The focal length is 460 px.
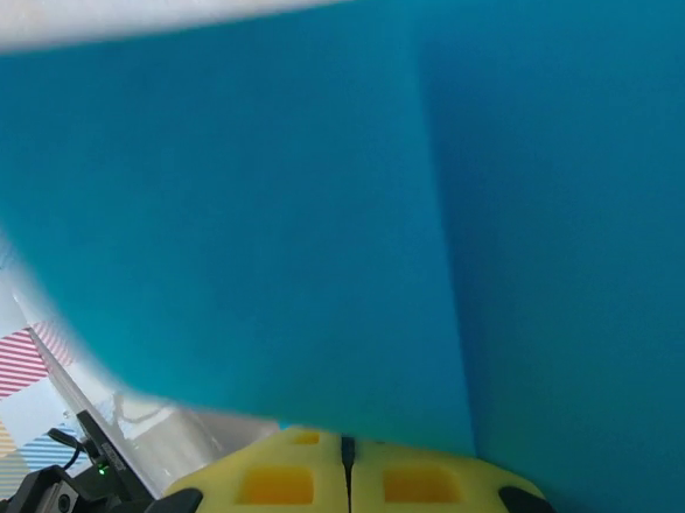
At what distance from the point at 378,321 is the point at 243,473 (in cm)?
3.0

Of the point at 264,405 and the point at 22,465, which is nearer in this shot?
the point at 264,405

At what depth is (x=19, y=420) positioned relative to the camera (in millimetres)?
641

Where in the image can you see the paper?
(266,217)

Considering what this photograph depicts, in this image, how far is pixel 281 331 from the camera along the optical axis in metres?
0.072

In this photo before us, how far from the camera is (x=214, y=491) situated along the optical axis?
0.201 feet

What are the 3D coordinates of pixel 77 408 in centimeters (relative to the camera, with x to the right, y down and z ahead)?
(-31.2, 17.9, 53.1)

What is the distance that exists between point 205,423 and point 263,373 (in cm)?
11.9

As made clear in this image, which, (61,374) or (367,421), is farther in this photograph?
(61,374)

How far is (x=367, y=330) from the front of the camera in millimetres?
67

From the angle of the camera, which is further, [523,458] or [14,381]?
[14,381]

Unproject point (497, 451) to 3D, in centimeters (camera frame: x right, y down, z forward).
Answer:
(2.3, 2.9, 6.8)

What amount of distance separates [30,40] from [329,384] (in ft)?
0.491

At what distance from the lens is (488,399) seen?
6.5cm

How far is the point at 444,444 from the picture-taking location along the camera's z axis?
7.1cm

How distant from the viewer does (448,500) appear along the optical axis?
66mm

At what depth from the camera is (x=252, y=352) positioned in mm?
75

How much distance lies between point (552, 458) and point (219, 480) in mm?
46
